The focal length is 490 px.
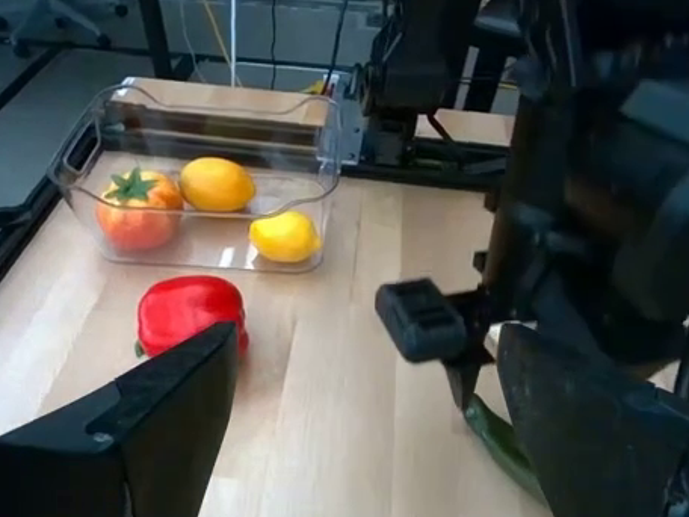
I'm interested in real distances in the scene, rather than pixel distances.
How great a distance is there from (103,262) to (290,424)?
0.830ft

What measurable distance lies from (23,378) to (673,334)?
1.474 feet

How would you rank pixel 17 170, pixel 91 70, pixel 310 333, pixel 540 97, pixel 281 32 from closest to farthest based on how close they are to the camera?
pixel 540 97 → pixel 310 333 → pixel 17 170 → pixel 91 70 → pixel 281 32

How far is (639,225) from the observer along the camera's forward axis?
0.180m

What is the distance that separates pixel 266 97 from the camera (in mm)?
698

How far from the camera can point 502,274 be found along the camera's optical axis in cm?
27.9

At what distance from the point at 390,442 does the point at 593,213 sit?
0.245 metres

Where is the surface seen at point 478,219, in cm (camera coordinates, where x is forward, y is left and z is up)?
(55.5, -15.0, 4.3)

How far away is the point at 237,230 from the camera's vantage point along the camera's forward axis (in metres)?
0.486

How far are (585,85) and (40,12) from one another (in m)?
3.082

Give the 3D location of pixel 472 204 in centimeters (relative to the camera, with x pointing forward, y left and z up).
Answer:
(57.1, -14.7, 6.2)

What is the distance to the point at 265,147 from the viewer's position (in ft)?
1.980

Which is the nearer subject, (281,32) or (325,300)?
(325,300)

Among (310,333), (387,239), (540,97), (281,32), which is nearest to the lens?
(540,97)

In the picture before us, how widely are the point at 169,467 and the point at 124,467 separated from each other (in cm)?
1.3

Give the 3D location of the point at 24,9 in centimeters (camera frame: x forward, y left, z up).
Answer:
(251.8, 170.2, 132.3)

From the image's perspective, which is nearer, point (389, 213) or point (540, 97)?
point (540, 97)

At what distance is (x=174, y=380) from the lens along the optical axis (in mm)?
75

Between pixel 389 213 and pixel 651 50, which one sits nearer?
pixel 651 50

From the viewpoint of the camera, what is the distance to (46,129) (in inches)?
79.51

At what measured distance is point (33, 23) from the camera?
2468mm

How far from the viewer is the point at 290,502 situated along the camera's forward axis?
1.132 feet

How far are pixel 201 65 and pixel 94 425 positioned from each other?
2690mm
